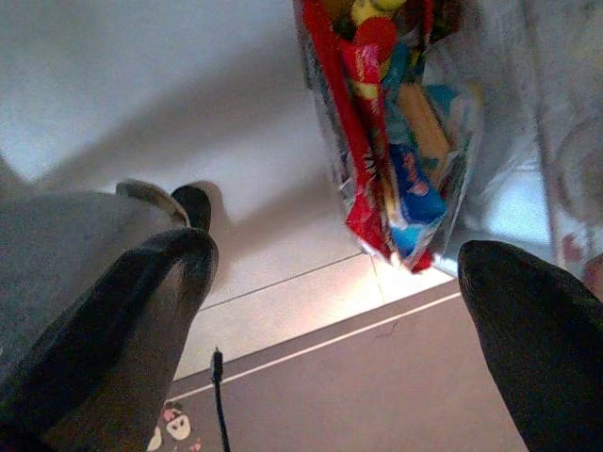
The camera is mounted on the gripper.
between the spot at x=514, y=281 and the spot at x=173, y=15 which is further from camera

The farther one is the spot at x=173, y=15.

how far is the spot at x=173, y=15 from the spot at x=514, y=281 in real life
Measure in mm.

Best guess: 574 mm.

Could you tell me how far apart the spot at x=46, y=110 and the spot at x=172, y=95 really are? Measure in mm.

About 174 mm apart.

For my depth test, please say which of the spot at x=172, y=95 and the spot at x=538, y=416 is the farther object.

My answer is the spot at x=172, y=95.

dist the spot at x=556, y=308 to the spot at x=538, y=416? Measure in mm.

Around 22 mm, point to point.

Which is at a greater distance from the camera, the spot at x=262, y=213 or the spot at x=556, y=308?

The spot at x=262, y=213.

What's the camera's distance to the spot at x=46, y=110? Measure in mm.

Approximately 533 mm.

